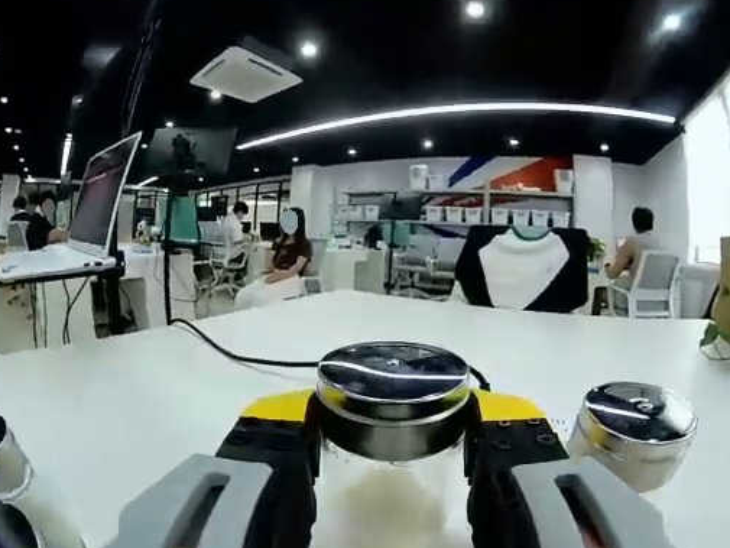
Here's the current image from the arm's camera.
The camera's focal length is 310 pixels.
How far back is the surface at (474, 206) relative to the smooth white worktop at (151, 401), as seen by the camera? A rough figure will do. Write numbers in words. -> Four thousand three hundred seventeen millimetres
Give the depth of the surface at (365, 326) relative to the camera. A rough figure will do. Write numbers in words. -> Six hundred eleven millimetres
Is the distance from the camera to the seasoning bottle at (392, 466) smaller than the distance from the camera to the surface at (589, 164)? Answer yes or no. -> Yes
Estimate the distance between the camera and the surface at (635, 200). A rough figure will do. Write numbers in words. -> Three thousand two hundred sixty-four millimetres
